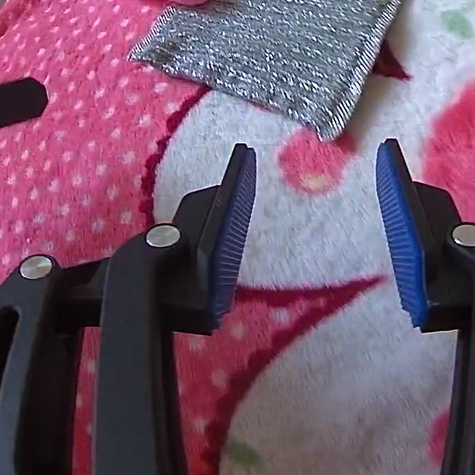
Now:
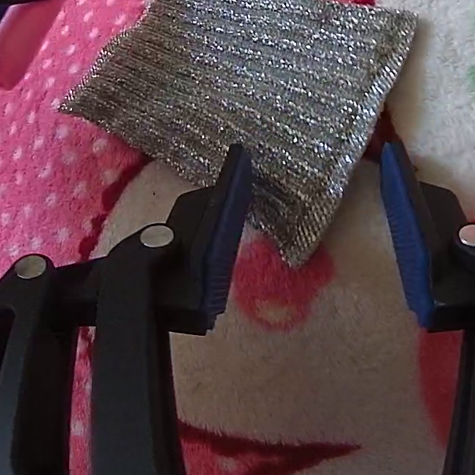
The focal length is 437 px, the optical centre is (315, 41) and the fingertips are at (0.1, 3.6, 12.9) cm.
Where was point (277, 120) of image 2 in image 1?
[310, 48]
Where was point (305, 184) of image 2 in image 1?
[333, 86]
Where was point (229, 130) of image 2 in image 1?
[275, 57]
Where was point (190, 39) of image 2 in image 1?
[237, 4]
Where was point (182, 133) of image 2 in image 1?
[239, 63]
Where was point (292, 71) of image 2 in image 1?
[319, 18]
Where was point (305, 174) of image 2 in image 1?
[333, 79]
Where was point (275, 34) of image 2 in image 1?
out of view
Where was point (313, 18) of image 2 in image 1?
out of view
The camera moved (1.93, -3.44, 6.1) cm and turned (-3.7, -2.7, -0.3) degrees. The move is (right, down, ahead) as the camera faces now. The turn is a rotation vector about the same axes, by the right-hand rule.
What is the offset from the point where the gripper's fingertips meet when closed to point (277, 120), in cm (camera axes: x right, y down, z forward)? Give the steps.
Same point in image 1: (310, 48)
Lens distortion: small
Corrected for the turn = (310, 48) rotated by (3.7, 2.7, 0.3) degrees = (331, 20)
Parallax in y = 20 − 120 = -100 px
Pixels from centre = 20 − 41 = -21 px
Depth = (focal length × move down − pixels from centre × move ahead) / parallax = (437 × (-3.44) − (-21) × 6.1) / (-100) = (-1503.28 − (-128.1)) / (-100) = -1375.18 / (-100) = 13.8 cm
Right of the camera = (x − centre x) × depth / focal length = (277 − 315) × 13.8 / 437 = -1.2 cm
Down from the camera = (y − centre y) × depth / focal length = (120 − 41) × 13.8 / 437 = 2.5 cm
From the fingertips = (right, down, depth) − fingertips = (-1.2, 2.5, 13.8) − (0.1, 3.6, 12.9) = (-1.3, -1.1, 0.9) cm
Is that point where the fingertips would close? maybe
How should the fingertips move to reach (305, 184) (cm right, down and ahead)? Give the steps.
Same point in image 1: (333, 86)
Lens distortion: small
Corrected for the turn = (333, 86) rotated by (3.7, 2.7, 0.3) degrees = (353, 58)
Parallax in y = 58 − 184 = -126 px
Pixels from centre = 58 − 41 = 17 px
Depth = (focal length × move down − pixels from centre × move ahead) / parallax = (437 × (-3.44) − 17 × 6.1) / (-126) = (-1503.28 − 103.7) / (-126) = -1606.98 / (-126) = 12.8 cm
Right of the camera = (x − centre x) × depth / focal length = (305 − 315) × 12.8 / 437 = -0.3 cm
Down from the camera = (y − centre y) × depth / focal length = (184 − 41) × 12.8 / 437 = 4.2 cm
From the fingertips = (right, down, depth) − fingertips = (-0.3, 4.2, 12.8) − (0.1, 3.6, 12.9) = (-0.4, 0.6, -0.1) cm
Is that point where the fingertips would close? yes
